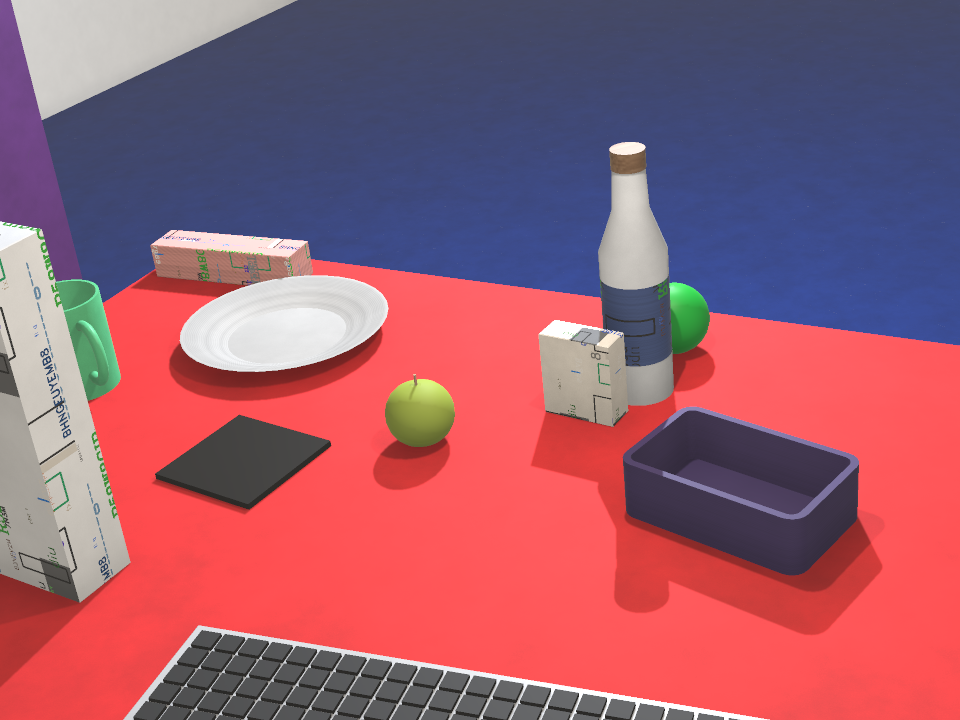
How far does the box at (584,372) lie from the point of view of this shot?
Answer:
1.24 m
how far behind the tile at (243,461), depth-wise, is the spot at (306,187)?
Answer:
2.37 m
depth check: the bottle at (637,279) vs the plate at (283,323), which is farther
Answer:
the plate
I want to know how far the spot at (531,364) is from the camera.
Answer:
1.36 m
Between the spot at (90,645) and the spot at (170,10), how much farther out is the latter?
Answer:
3.71 m
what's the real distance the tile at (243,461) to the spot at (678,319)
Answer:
0.41 m
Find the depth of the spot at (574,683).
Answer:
0.96 m
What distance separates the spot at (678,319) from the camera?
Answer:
1.31 m
